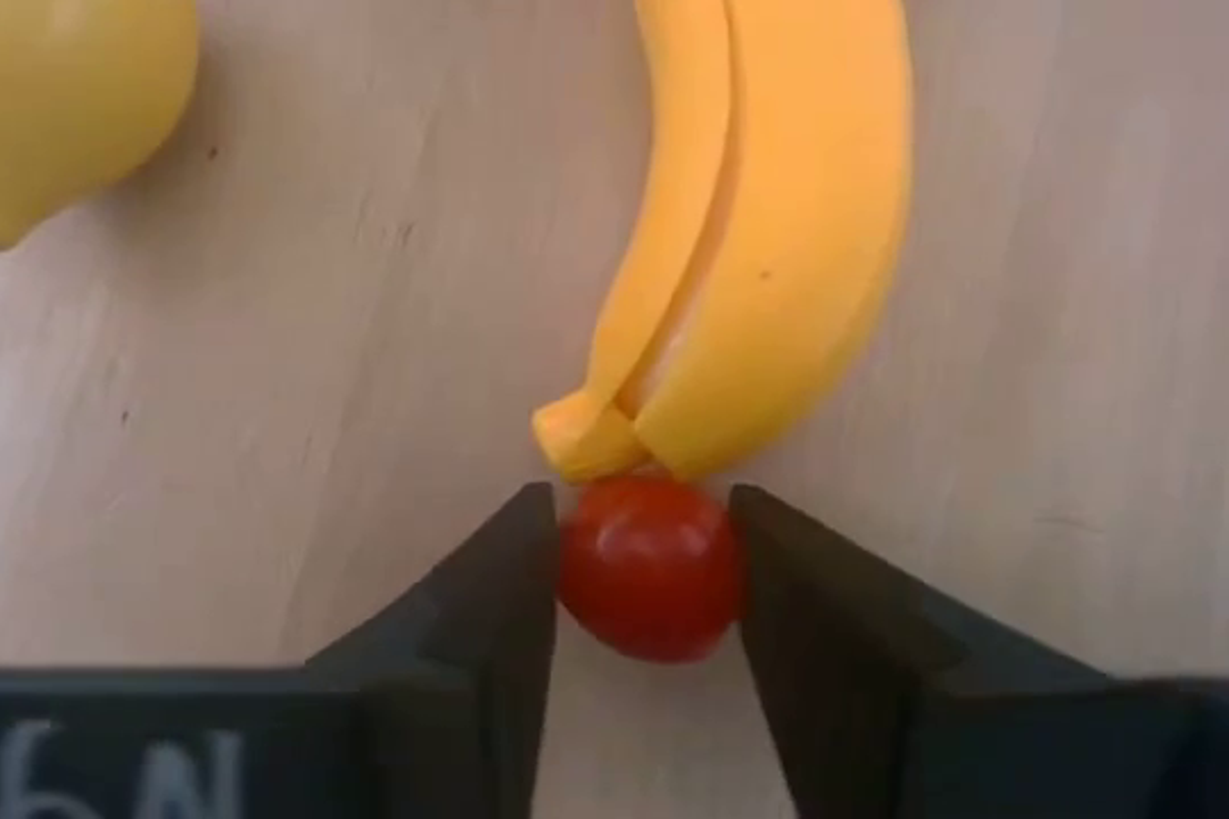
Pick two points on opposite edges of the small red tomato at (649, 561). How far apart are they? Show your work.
Actual size ≈ 2.5 cm
Edges: (649, 472), (649, 660)
Size in pixels = 660 - 472 = 188 px
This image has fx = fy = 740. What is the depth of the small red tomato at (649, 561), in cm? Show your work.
Depth = focal length × actual size / size in pixels = 740 × 2.5 / 188 = 9.8 cm
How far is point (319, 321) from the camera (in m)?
0.122
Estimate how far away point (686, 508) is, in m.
0.097
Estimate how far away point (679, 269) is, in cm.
9.2
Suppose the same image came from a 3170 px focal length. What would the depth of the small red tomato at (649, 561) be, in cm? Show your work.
Depth = focal length × actual size / size in pixels = 3170 × 2.5 / 188 = 42.2 cm
